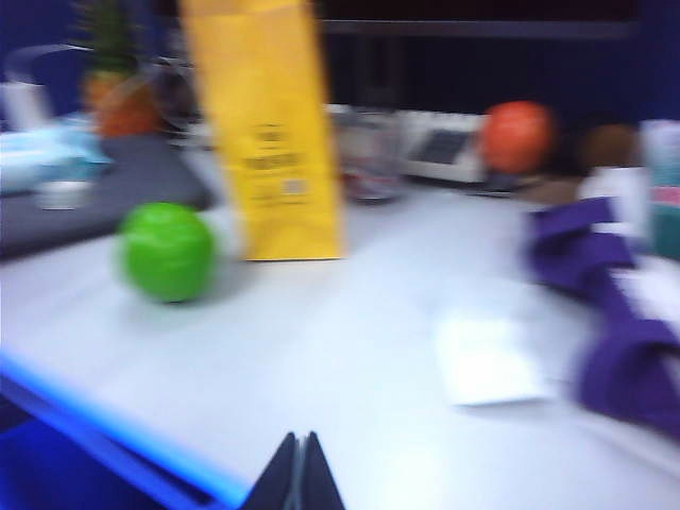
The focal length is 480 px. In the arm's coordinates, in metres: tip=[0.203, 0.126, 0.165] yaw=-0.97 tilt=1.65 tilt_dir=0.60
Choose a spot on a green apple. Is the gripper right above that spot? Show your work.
Green apple: pixel (168, 244)
Spot straight below the gripper: below the image
Error right in the image ≈ -0.135 m
Error up in the image ≈ 0.262 m
Image right, in the arm's axes = (cos(yaw), sin(yaw)) = (cos(-0.97), sin(-0.97)) = (0.565, -0.825)
Image up, in the arm's axes = (-sin(yaw), cos(yaw)) = (0.825, 0.565)
Move = error right × image right + error up × image up = -0.135 × (0.565, -0.825) + 0.262 × (0.825, 0.565) = (0.140, 0.259) m
Target = tip + move = (0.203, 0.126) + (0.140, 0.259) = (0.343, 0.385) m
Length of the move = √(0.140² + 0.259²) = 0.294 m
Lined up (within 0.02 m)? 0.294 ≥ 0.02, so no
